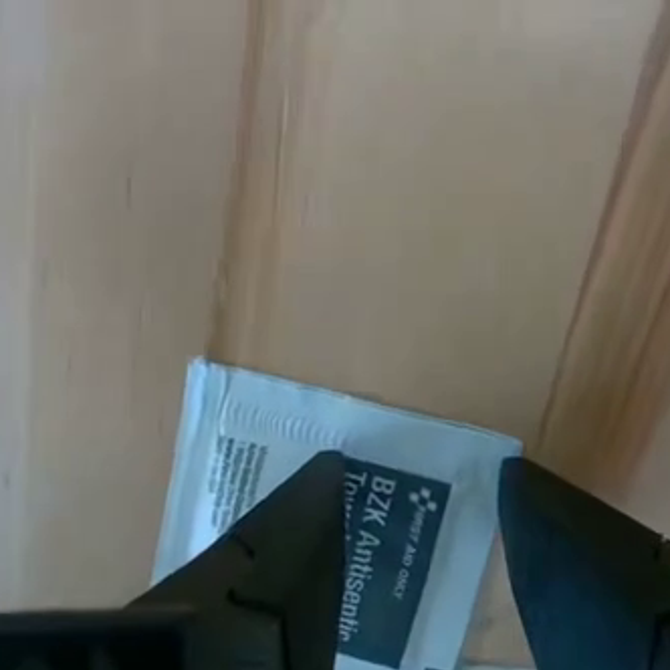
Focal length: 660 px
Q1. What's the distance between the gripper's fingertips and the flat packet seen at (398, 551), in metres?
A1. 0.015 metres

